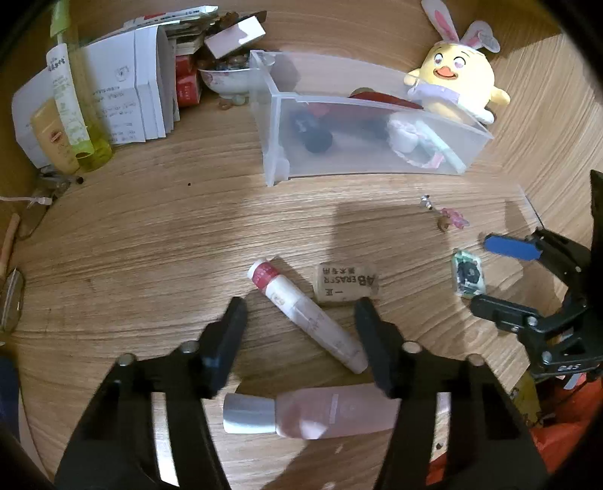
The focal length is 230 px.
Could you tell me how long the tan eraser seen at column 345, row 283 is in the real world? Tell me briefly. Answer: around 3.9 centimetres
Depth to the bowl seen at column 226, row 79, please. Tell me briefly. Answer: Around 22.1 centimetres.
